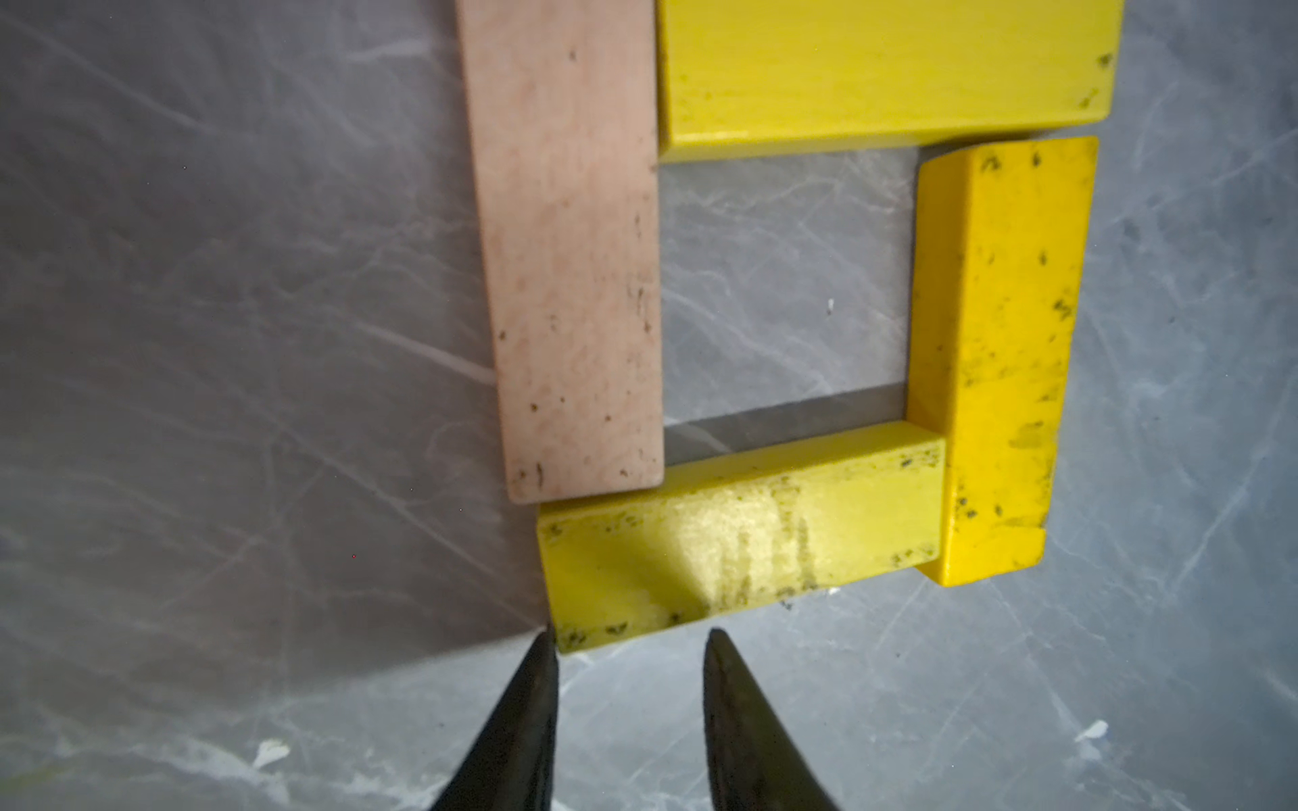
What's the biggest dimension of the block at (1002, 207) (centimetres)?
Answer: I'd put the block at (1002, 207) at 9.2 centimetres.
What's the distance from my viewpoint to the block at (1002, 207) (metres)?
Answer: It's 0.091 metres away.
